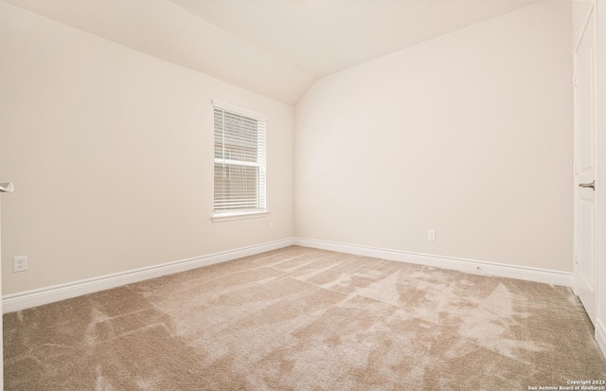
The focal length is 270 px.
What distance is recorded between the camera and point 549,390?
1298 mm

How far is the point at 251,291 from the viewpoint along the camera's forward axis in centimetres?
259

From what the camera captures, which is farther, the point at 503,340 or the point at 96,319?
the point at 96,319

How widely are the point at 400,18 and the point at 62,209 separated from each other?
3.85m

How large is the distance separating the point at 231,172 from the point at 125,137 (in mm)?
1381

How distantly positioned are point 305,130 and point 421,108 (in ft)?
6.25

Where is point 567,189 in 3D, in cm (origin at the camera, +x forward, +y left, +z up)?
(259, -253, 5)

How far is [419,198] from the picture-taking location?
3.43 meters

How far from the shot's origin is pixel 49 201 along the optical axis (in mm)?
2350

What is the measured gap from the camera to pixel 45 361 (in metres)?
1.54

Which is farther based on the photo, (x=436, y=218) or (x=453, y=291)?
(x=436, y=218)

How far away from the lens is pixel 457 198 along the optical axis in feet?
10.4

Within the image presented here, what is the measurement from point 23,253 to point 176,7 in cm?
260

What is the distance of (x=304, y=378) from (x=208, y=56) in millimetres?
3403

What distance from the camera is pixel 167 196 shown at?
312 centimetres

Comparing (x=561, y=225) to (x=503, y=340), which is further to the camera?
(x=561, y=225)

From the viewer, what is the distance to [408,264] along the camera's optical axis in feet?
11.2

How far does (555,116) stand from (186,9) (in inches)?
150

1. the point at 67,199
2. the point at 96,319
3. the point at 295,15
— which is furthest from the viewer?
the point at 295,15

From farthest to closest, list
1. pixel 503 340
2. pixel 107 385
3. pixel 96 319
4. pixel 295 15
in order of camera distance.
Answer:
pixel 295 15 → pixel 96 319 → pixel 503 340 → pixel 107 385

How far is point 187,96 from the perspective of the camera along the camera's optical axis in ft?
10.8

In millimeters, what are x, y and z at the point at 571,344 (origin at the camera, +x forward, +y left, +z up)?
(1650, -1634, -905)

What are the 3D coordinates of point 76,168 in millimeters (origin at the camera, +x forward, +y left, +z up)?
(2484, 2078, 252)
